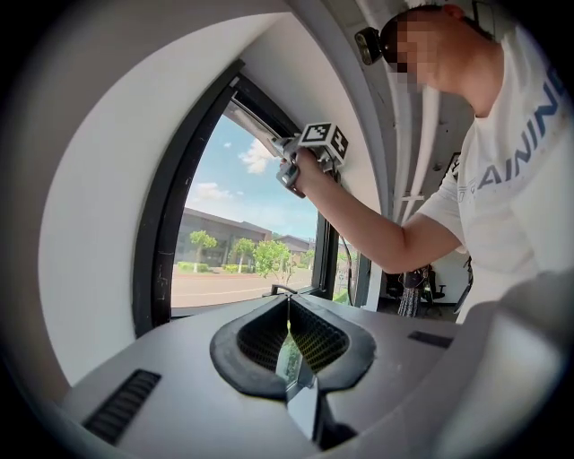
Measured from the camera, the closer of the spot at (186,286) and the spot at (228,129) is the spot at (186,286).
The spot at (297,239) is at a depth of 30.3 in.
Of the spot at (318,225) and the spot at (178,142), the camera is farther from the spot at (318,225).
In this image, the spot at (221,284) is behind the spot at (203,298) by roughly 2.3 in.
